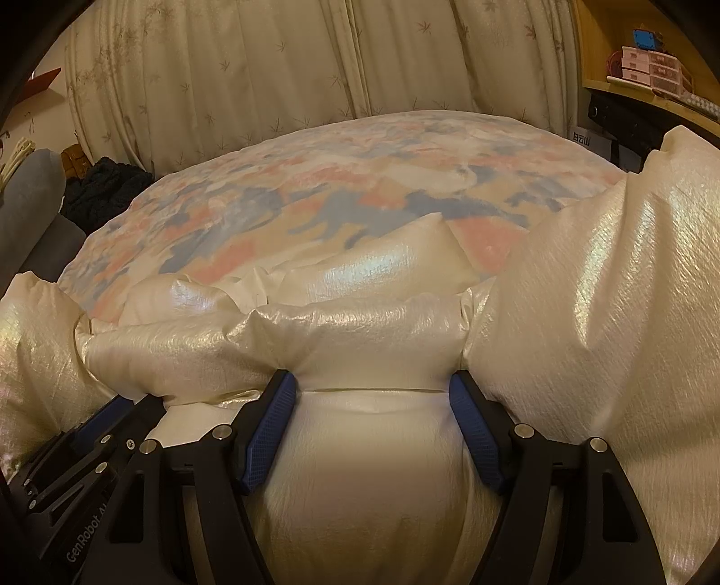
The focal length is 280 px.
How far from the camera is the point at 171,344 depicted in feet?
0.379

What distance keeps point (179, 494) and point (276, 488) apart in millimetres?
37

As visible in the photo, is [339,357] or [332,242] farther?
[332,242]

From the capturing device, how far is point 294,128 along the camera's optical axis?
1002 mm

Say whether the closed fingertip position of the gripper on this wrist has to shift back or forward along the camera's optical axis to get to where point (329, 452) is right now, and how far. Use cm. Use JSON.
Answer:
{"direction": "back", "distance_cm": 3.4}

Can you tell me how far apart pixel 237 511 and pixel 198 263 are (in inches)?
11.93

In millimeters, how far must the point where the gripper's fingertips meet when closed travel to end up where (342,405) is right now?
21

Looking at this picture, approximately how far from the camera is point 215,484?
50mm

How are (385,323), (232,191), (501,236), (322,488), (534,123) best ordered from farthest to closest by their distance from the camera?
(534,123) > (232,191) > (501,236) > (385,323) > (322,488)

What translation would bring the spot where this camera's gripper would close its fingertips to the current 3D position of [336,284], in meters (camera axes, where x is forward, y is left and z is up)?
(0.036, 0.020, 0.047)

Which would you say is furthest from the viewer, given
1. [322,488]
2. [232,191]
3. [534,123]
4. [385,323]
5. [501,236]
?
[534,123]

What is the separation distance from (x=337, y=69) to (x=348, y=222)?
102.8cm

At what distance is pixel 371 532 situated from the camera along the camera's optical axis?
7.2 centimetres

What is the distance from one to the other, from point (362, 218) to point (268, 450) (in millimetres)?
266

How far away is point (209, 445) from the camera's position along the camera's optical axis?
65mm

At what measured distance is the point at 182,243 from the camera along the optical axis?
1.039 feet

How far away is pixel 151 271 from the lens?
0.924 ft

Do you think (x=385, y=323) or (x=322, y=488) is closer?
(x=322, y=488)

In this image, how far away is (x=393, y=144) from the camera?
504 mm

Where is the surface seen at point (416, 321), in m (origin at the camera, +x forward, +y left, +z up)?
(0.118, -0.021, -0.008)

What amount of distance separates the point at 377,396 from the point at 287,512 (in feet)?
0.212

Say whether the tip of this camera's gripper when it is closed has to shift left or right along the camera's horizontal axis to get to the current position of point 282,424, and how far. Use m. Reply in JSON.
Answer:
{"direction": "left", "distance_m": 0.034}

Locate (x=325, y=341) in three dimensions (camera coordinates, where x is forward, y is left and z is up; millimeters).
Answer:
(117, 18, -17)

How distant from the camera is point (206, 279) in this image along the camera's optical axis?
0.253 metres

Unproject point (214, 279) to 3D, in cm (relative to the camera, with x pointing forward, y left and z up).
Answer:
(25.1, 15.7, 2.4)

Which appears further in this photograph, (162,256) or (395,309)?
(162,256)

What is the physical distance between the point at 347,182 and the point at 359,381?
33.6 centimetres
